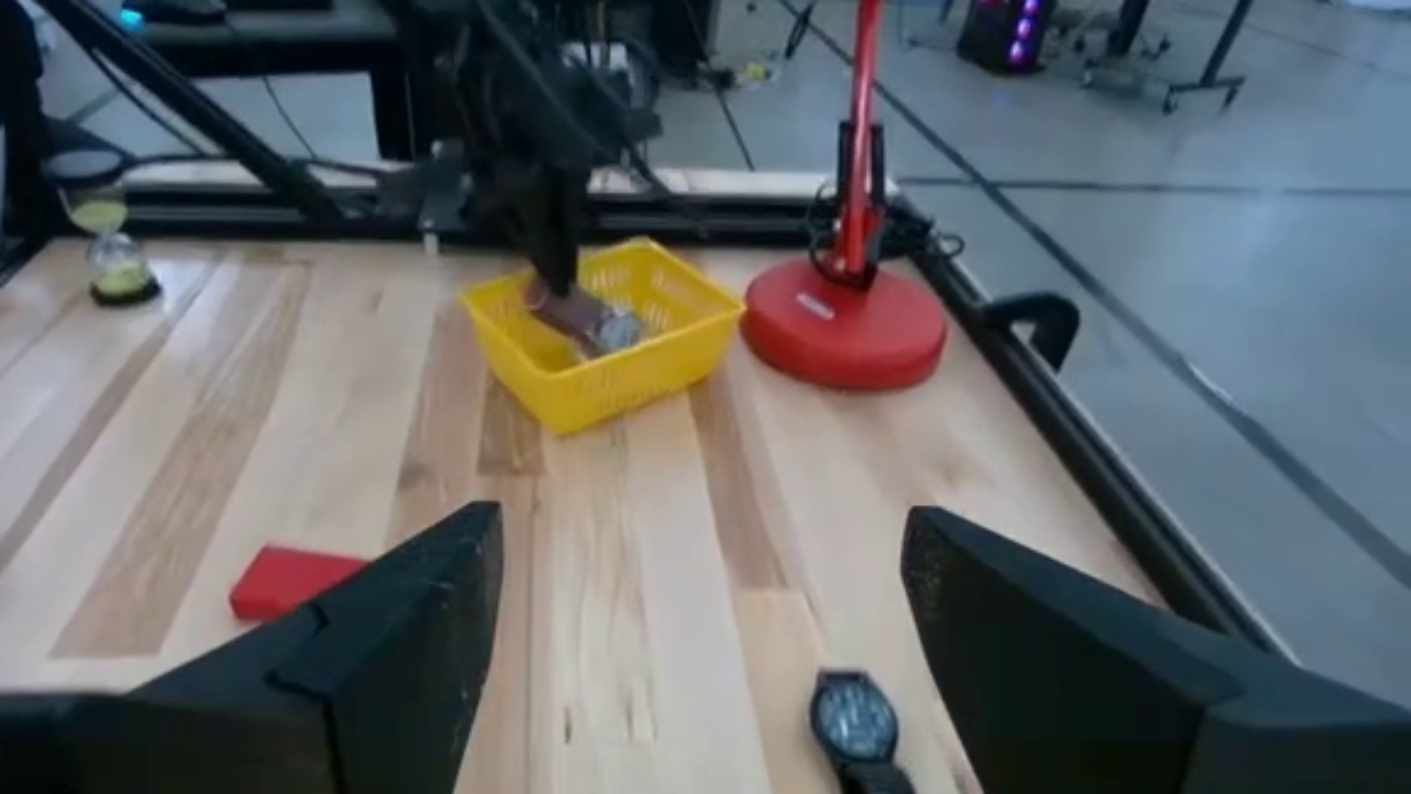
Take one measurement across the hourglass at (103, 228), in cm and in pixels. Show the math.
Physical size ≈ 10.7 cm
Edges: (84, 153), (123, 307)
Apparent size = √((123 - 84)² + (307 - 153)²) = 159 px
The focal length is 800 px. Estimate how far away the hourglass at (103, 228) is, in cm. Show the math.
Distance = focal length · physical size / apparent size = 800 · 10.7 / 159 = 53.8 cm
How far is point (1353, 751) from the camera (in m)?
0.047
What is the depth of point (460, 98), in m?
0.435
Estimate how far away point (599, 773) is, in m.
0.320
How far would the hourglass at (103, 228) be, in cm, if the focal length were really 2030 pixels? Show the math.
Distance = focal length · physical size / apparent size = 2030 · 10.7 / 159 = 136.6 cm
